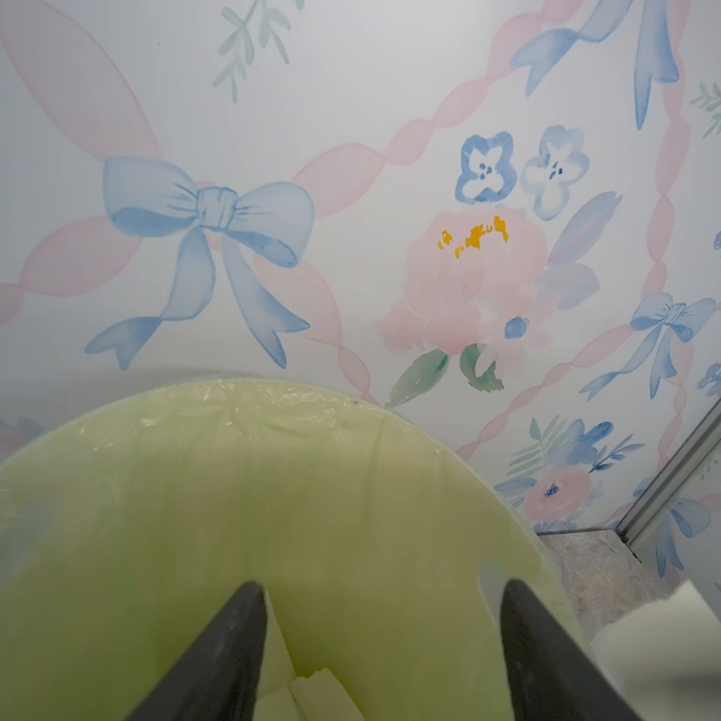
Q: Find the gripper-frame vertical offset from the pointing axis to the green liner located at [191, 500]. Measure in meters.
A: The up/down move of the end effector in its own frame that lines it up with the green liner located at [191, 500] is 0.099 m down.
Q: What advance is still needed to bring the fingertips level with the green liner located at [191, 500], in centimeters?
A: 13.2 cm ahead.
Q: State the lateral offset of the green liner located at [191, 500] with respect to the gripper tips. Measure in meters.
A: For the green liner located at [191, 500]: 0.123 m to the left.
